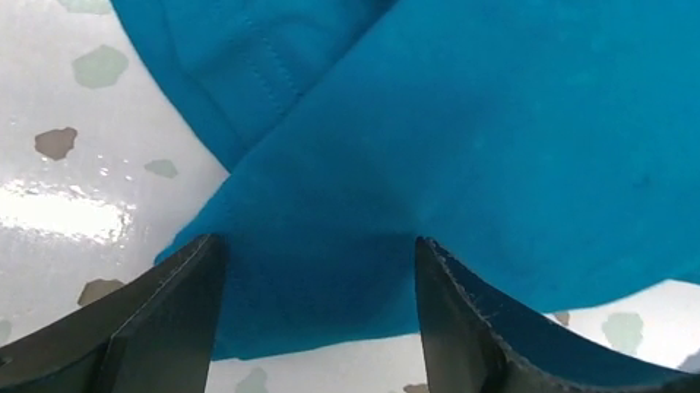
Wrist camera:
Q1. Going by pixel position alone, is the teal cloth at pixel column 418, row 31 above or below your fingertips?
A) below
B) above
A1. B

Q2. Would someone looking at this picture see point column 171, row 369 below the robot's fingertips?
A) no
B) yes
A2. B

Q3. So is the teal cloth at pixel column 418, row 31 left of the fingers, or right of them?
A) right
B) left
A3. A

